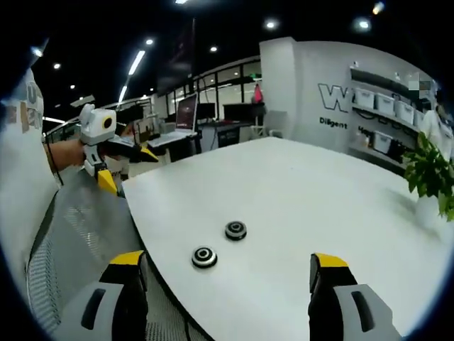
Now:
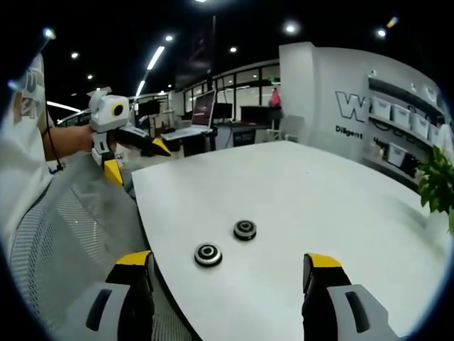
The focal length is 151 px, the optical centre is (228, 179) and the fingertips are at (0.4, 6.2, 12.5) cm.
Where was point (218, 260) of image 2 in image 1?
[214, 261]
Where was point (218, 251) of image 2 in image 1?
[213, 253]
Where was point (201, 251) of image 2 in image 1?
[197, 254]
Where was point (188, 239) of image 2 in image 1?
[183, 243]
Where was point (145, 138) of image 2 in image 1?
[133, 147]
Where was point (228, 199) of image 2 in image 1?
[217, 201]
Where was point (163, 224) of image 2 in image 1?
[158, 229]
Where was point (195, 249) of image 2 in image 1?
[191, 252]
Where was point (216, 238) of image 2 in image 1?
[209, 239]
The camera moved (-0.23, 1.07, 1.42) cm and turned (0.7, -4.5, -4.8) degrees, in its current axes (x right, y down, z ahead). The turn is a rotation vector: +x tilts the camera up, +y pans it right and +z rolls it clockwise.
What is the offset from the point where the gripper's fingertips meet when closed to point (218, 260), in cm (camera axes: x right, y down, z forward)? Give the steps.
Match in image 1: (214, 261)
Lens distortion: too large to triangulate
Depth by eye ~ 20.8 cm
Right of the camera ~ -1.6 cm
Down from the camera ~ 12.3 cm
From the fingertips = (right, down, depth) - fingertips = (-1.6, 12.3, 20.8) - (0.4, 6.2, 12.5) = (-2.0, 6.1, 8.3) cm
Would the fingertips close on that exact spot? no
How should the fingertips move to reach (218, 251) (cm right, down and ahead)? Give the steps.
Match in image 1: (213, 253)
Lens distortion: small
Without the rotation = (213, 253) rotated by (-0.7, 4.5, 4.8) degrees = (219, 254)
Disparity in y = 254 - 251 = 3 px, too small to triangulate
Depth by eye ~ 21.4 cm
Right of the camera ~ -1.7 cm
Down from the camera ~ 11.1 cm
From the fingertips = (right, down, depth) - fingertips = (-1.7, 11.1, 21.4) - (0.4, 6.2, 12.5) = (-2.1, 4.9, 8.9) cm
Would the fingertips close on that exact spot? no
